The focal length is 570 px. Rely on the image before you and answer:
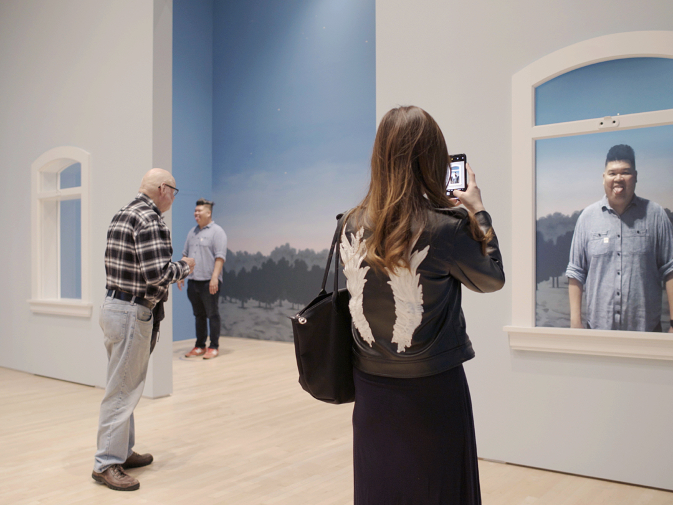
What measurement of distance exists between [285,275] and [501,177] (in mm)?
5576

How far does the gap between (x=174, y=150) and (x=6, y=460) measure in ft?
20.2

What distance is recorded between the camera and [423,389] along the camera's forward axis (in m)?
1.54

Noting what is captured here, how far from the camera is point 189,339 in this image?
360 inches

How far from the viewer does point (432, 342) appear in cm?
153

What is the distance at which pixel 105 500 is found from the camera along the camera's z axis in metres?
2.96

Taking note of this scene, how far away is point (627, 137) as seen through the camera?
3.29 metres

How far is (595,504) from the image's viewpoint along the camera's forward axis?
115 inches

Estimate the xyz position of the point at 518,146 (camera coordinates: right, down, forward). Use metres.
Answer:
(1.11, -0.64, 3.55)

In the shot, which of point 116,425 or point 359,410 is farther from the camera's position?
point 116,425

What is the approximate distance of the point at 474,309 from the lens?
12.1ft

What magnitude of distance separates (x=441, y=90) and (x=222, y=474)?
109 inches

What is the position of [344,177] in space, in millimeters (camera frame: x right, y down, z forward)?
(109, -1093, 8369)

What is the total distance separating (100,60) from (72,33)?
25.0 inches

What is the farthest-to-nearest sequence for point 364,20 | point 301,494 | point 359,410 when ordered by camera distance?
point 364,20, point 301,494, point 359,410

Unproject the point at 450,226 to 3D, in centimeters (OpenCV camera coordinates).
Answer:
(29, -7, 148)

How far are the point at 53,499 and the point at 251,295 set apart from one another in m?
6.25

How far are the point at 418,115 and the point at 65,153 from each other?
5390mm

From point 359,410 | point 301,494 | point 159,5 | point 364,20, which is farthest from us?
point 364,20

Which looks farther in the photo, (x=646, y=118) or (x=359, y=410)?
(x=646, y=118)

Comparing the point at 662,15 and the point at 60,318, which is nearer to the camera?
the point at 662,15

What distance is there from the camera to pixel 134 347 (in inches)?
125

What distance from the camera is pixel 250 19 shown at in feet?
30.5
